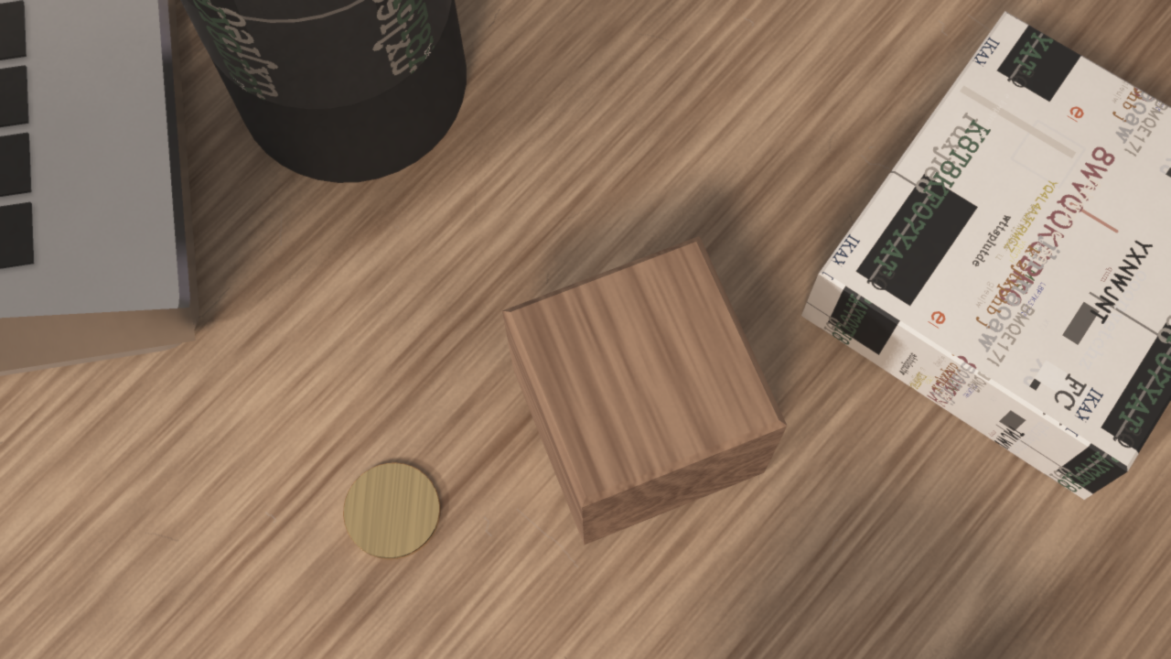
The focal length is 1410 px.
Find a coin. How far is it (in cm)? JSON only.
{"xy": [392, 511], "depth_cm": 32.8}
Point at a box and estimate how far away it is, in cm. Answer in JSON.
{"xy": [1023, 260], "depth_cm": 31.7}
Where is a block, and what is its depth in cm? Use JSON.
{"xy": [643, 389], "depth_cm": 29.2}
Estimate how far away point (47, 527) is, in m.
0.330
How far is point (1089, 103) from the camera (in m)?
0.330
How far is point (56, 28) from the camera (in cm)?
35.9
